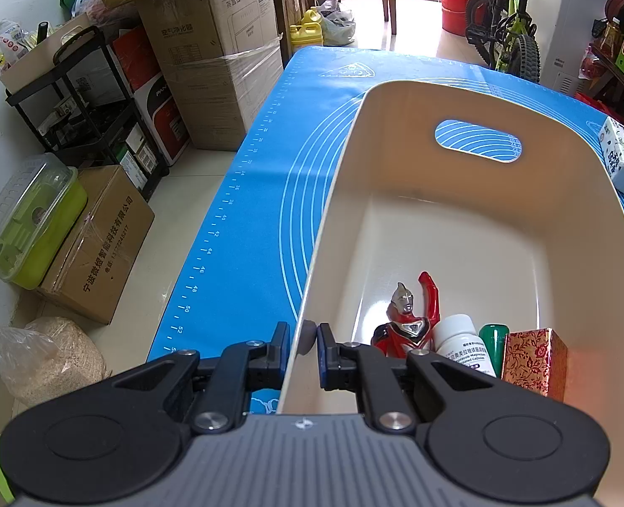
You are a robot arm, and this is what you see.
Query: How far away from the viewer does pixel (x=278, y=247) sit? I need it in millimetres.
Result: 274 millimetres.
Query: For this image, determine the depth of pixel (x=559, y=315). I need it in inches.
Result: The camera is 7.5 inches from pixel (x=559, y=315).
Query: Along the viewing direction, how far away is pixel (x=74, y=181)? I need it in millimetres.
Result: 594 millimetres or so.
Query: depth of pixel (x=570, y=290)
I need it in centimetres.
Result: 18.3 centimetres, roughly.
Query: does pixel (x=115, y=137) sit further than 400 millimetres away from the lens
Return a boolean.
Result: true
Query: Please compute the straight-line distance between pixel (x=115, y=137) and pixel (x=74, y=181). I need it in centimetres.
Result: approx 21.9 centimetres
